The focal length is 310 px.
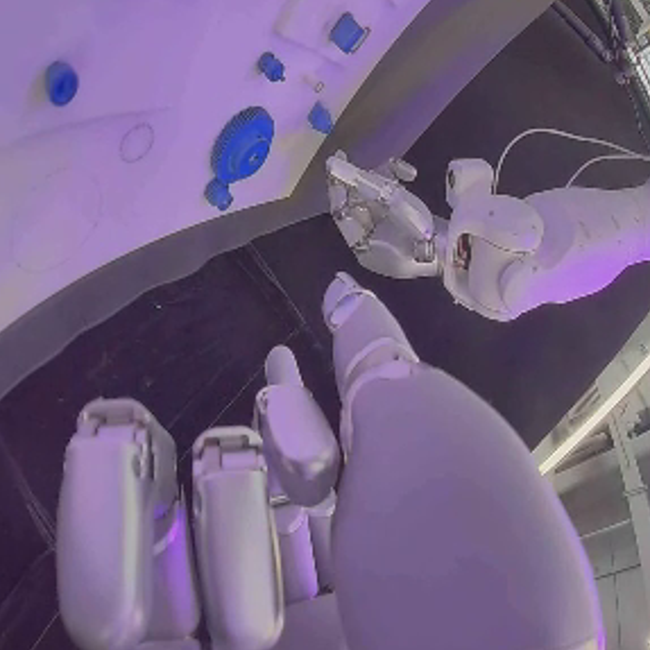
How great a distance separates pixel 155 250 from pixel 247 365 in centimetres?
58.9

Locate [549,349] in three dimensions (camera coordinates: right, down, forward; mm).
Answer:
(890, 41, 1012)

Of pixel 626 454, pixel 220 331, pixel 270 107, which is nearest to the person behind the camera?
pixel 270 107

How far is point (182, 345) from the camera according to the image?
740mm

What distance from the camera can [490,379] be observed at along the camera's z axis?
106.8 cm

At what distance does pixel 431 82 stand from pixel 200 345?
0.688 meters

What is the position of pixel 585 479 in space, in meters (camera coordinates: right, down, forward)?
(2.487, 1.068, 2.047)

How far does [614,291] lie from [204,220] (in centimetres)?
144.3

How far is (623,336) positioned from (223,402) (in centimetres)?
159.6

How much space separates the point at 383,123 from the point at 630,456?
2841 millimetres

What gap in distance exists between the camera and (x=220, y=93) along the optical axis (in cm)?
20.2

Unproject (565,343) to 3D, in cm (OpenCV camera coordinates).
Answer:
(96.3, 1.3, 99.6)

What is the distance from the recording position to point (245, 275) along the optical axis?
87.5 centimetres

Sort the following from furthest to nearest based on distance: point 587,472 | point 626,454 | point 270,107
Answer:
point 587,472
point 626,454
point 270,107

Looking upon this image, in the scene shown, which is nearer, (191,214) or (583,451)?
(191,214)

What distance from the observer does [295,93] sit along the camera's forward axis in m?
0.267

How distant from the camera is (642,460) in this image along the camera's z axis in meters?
1.700

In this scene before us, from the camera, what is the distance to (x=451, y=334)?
1.069 m

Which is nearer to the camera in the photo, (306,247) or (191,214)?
(191,214)

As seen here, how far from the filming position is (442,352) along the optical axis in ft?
3.544

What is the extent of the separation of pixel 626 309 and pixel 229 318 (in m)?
1.559

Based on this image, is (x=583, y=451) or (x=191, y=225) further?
(x=583, y=451)

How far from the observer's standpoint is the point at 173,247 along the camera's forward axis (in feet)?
0.975
